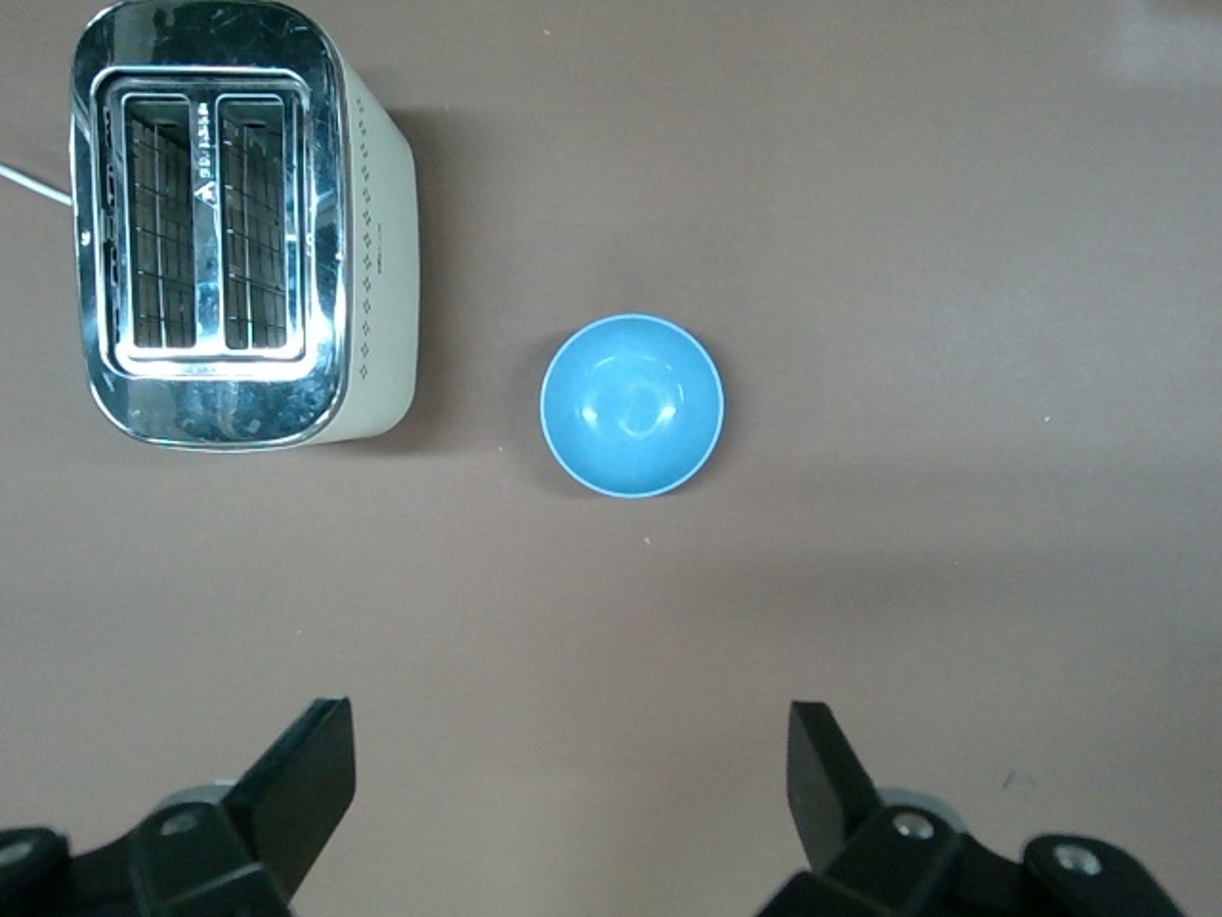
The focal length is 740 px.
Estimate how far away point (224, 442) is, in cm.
42.2
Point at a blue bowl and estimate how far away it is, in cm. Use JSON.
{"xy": [631, 402], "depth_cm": 58.1}
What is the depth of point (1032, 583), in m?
0.606
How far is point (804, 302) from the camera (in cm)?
59.1
